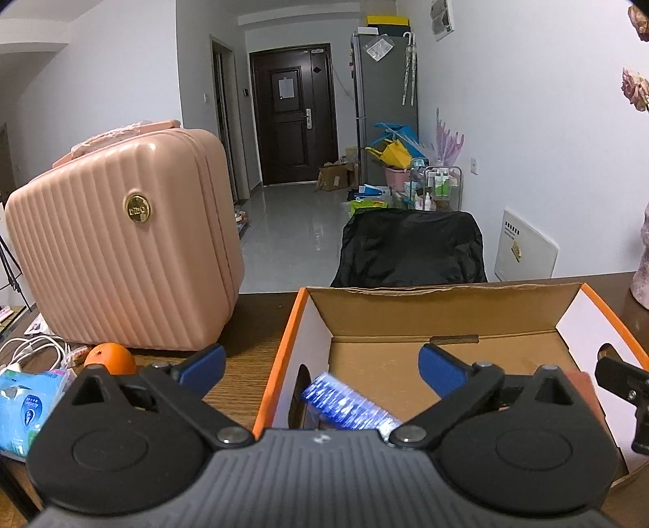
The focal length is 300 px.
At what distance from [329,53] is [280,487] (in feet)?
15.60

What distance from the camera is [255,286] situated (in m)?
2.03

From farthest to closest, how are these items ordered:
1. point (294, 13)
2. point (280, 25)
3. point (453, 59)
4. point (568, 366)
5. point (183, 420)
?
point (280, 25), point (294, 13), point (453, 59), point (568, 366), point (183, 420)

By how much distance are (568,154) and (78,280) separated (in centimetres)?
125.4

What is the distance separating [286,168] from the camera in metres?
4.47

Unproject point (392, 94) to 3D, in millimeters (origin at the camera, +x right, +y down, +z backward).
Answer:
(624, -1599, -2362)

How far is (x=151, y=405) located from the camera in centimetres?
8.2

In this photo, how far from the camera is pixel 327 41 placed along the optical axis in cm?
344.8

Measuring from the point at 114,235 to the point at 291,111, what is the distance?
4475 mm

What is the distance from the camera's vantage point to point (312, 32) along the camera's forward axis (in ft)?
11.06

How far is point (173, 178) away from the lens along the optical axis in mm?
224

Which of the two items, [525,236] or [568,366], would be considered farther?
[525,236]

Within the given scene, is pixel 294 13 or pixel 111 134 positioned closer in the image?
pixel 111 134

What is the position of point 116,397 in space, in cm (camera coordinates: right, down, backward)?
(-5.9, 3.6, -6.7)

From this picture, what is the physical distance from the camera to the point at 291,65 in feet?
12.08

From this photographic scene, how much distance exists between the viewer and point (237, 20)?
9.872 feet

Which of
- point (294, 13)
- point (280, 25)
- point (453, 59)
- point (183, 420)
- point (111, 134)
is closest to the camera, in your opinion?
point (183, 420)

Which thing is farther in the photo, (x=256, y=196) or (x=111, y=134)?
(x=256, y=196)

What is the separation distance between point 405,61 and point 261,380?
2.88 meters

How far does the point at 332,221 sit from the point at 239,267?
105.43 inches

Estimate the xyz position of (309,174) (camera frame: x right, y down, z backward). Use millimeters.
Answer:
(-206, -1497, -4528)

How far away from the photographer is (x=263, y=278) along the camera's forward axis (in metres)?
2.11

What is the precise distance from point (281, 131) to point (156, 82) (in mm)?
2471
